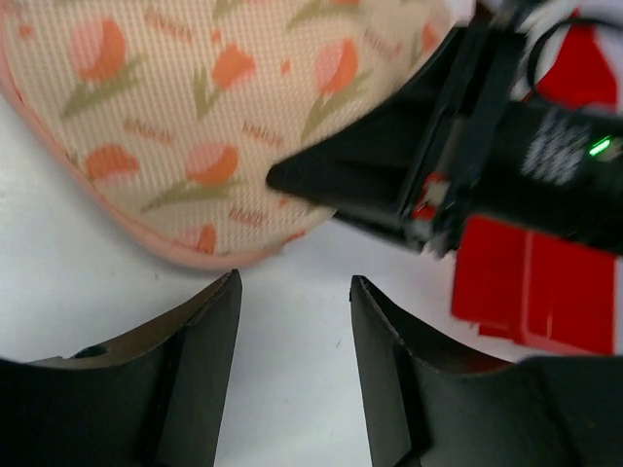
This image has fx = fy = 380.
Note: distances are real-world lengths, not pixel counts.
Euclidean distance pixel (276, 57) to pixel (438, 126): 9 cm
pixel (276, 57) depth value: 19 cm
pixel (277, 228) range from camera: 22 cm
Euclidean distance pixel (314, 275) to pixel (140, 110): 17 cm
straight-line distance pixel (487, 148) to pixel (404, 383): 12 cm
